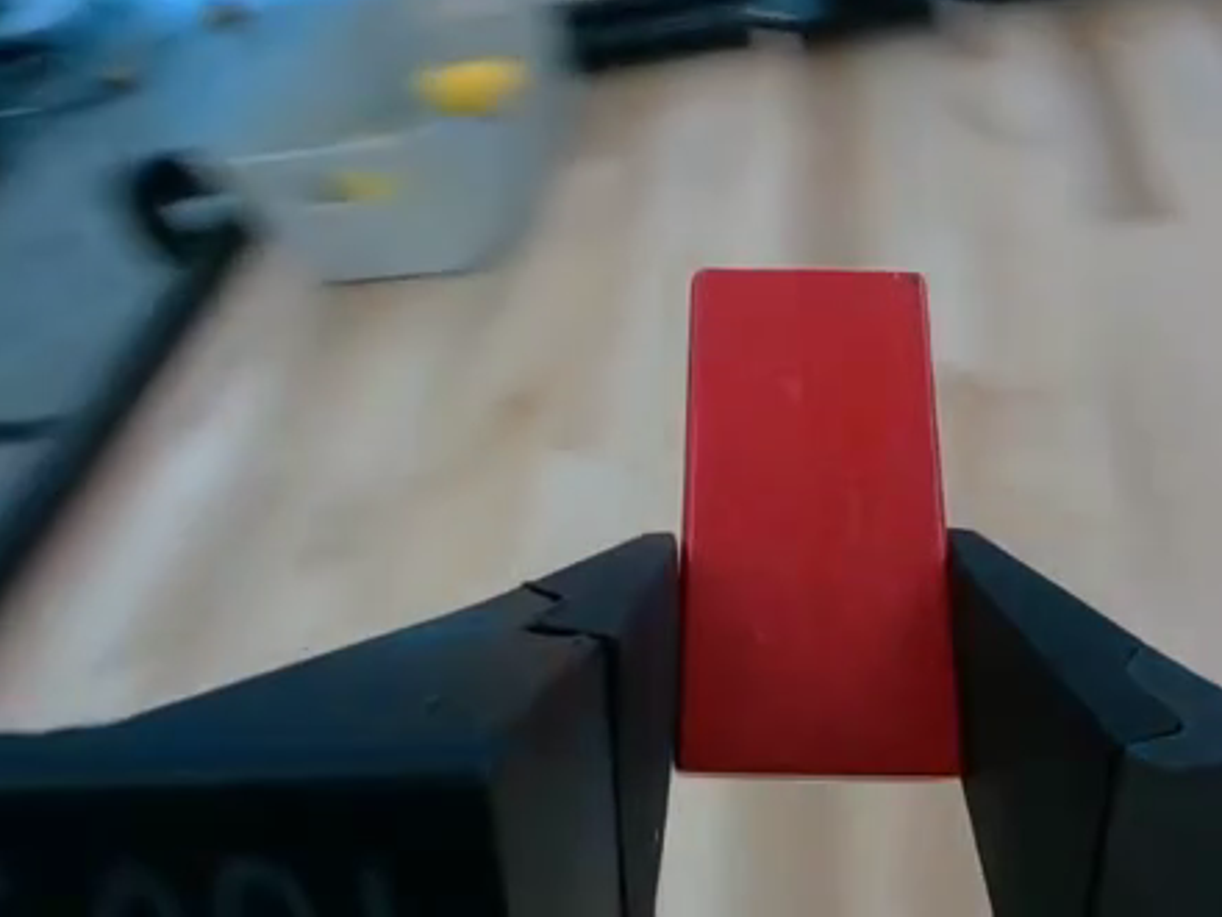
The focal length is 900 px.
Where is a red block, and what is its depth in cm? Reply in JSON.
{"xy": [812, 518], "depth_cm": 10.0}
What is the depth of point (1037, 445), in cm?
31.9
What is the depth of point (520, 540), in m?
0.343
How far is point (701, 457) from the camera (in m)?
0.103
